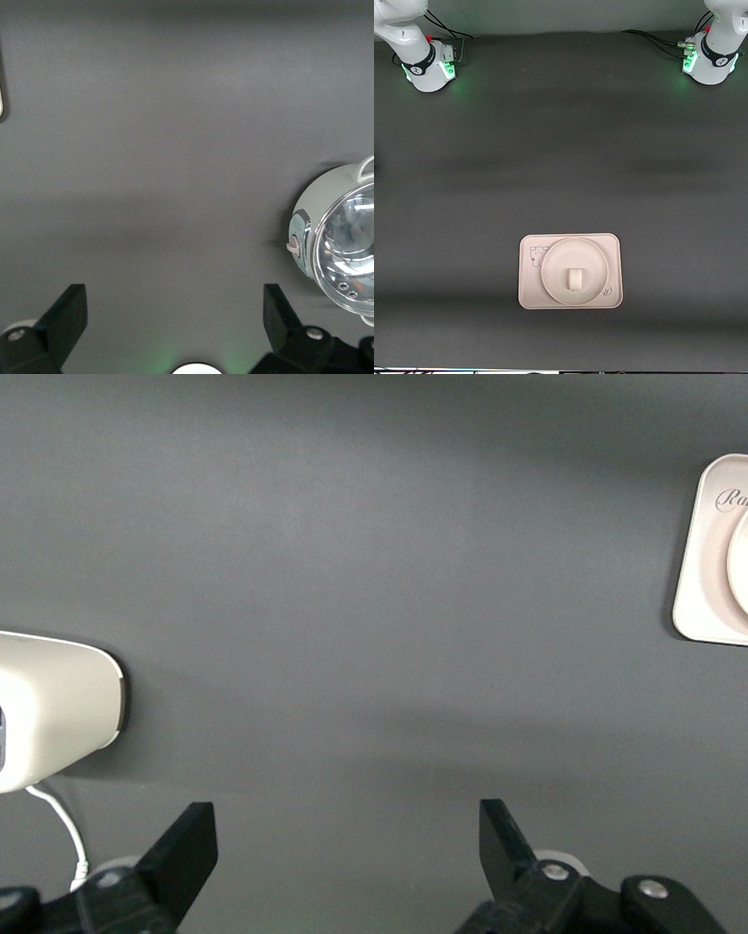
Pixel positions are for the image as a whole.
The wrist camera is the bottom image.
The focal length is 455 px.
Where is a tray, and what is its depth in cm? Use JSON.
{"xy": [700, 562], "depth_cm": 54.9}
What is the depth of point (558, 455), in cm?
53.3
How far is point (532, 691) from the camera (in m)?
0.579
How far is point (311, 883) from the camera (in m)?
0.622
